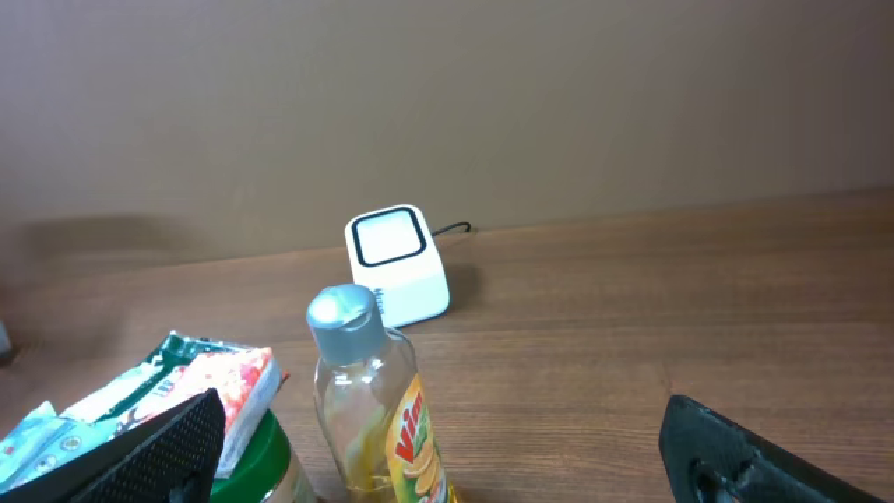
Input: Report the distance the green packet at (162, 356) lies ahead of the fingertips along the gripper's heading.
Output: About 151 mm
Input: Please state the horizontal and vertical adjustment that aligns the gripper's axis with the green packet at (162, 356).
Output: 173 mm to the left / 103 mm down
